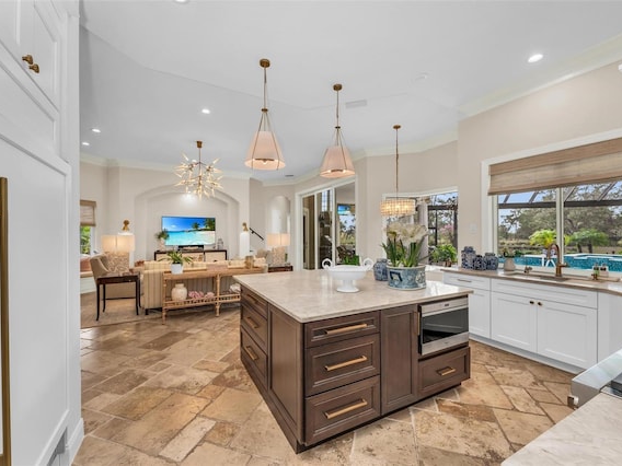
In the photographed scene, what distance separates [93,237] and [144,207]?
1365 mm

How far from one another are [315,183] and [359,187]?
2071mm

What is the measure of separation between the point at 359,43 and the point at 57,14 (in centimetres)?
211

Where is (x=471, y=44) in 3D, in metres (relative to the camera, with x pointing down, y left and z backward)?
(-1.69, -1.43, -2.60)

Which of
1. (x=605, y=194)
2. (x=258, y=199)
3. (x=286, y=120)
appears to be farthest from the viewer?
(x=258, y=199)

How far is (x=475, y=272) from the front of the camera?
3.31 m

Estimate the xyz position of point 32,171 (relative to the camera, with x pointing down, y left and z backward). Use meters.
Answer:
(-0.26, 1.19, -1.17)

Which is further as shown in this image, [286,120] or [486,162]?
[286,120]

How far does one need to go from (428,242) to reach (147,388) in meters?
4.53

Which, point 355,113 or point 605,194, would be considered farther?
point 355,113

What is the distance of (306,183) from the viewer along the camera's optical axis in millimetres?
8234

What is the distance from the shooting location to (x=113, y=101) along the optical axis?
371 centimetres

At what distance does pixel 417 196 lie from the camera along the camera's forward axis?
5389 millimetres

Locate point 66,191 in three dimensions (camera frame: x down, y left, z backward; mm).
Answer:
(-233, 1395, -1572)

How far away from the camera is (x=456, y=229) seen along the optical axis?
496 centimetres

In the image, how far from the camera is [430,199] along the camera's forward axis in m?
5.31

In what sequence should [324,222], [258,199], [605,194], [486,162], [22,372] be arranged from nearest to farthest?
1. [22,372]
2. [605,194]
3. [486,162]
4. [324,222]
5. [258,199]

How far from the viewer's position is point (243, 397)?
223 cm

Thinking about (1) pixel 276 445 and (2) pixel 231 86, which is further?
(2) pixel 231 86

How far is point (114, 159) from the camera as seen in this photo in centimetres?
647

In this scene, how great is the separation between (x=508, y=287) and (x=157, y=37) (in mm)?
4072

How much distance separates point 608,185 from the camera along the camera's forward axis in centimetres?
292

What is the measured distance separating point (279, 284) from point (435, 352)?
1.26 m
